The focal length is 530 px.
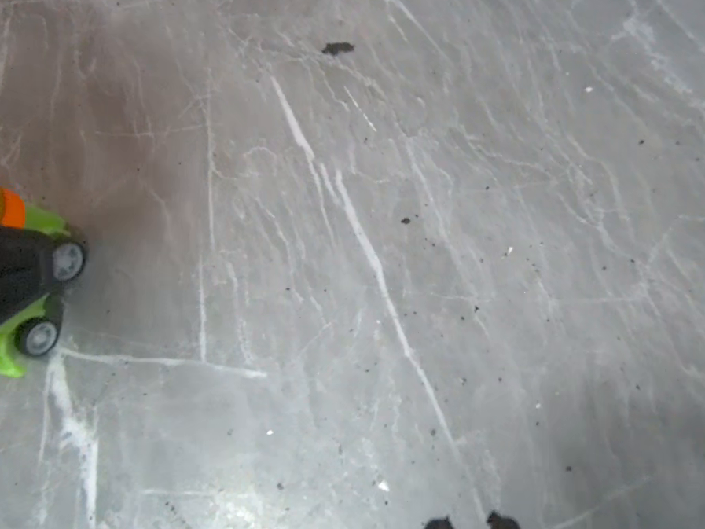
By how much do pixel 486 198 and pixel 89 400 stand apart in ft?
0.440

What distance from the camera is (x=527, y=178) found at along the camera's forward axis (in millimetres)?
149

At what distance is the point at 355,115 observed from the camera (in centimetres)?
17.2

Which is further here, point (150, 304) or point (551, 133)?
point (150, 304)

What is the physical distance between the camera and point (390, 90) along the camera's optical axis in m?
0.170

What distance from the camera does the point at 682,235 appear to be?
130mm

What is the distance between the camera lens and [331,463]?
0.154 meters

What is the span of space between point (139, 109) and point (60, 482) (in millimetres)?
113

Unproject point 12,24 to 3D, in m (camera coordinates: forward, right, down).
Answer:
(0.229, -0.123, -0.085)

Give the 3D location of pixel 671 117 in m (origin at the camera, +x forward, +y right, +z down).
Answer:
(0.137, 0.093, -0.040)

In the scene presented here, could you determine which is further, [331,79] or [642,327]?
[331,79]

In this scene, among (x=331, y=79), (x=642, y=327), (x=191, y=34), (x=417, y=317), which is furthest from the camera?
(x=191, y=34)

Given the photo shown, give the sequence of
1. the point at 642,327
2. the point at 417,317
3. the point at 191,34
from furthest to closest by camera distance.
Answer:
the point at 191,34 → the point at 417,317 → the point at 642,327

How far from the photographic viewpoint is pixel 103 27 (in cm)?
21.4

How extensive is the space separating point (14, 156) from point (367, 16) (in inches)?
5.22

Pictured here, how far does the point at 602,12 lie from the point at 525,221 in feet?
0.222

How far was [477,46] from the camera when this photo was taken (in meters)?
0.162

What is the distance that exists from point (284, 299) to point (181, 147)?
6.3 cm

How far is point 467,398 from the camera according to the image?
144 mm

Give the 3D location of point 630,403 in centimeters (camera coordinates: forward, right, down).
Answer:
(12.8, 7.3, 3.5)

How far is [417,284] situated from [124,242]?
0.324 ft

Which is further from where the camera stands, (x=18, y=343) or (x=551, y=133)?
(x=18, y=343)

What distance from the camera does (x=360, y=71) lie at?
0.574 ft
